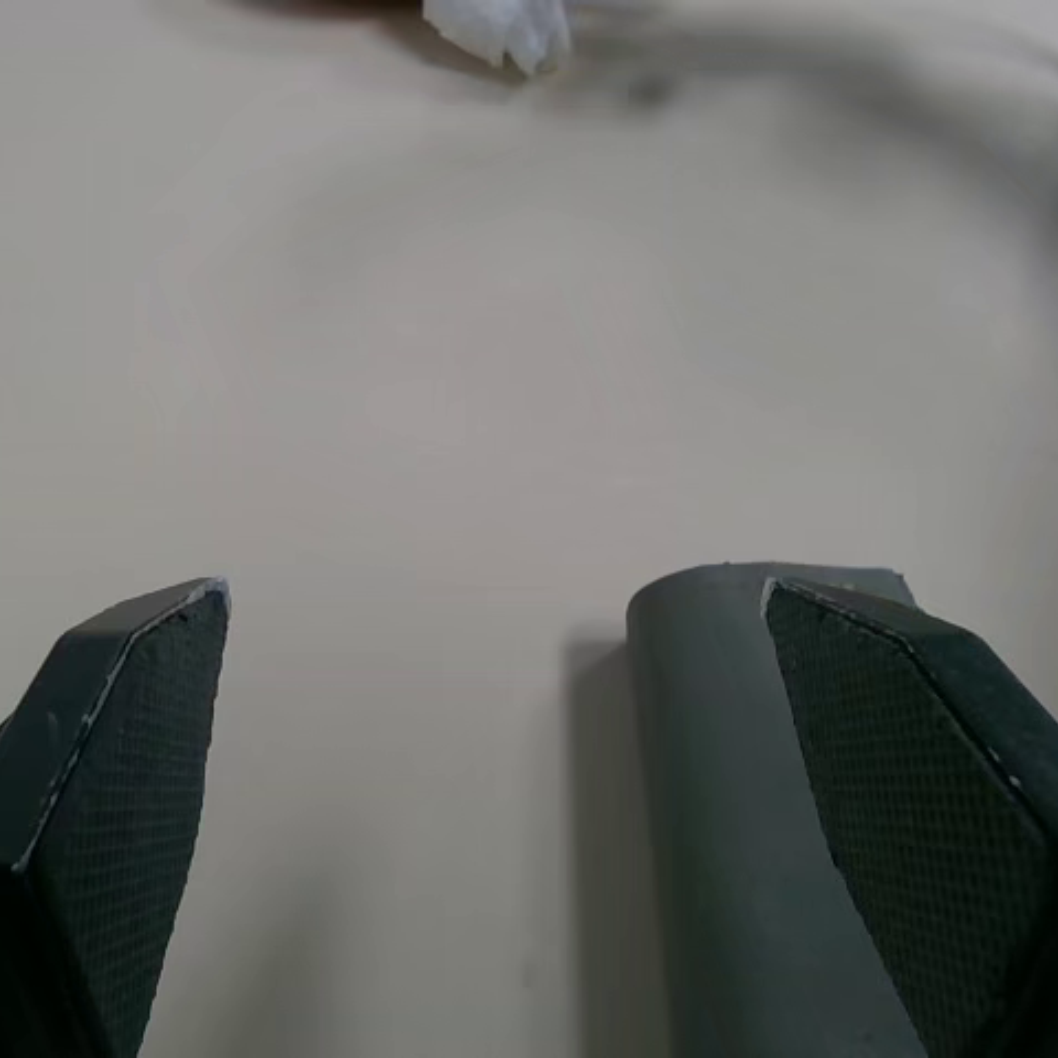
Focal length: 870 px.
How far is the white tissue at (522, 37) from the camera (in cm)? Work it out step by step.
Physical span ~ 5.2 cm
Opposite edges: (444, 37), (569, 37)
Span in pixels = 569 - 444 = 125 px
Depth = focal length * physical span / span in pixels = 870 * 5.2 / 125 = 36.2 cm
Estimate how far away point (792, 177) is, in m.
0.312
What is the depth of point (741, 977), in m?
0.136
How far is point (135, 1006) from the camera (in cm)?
7.0
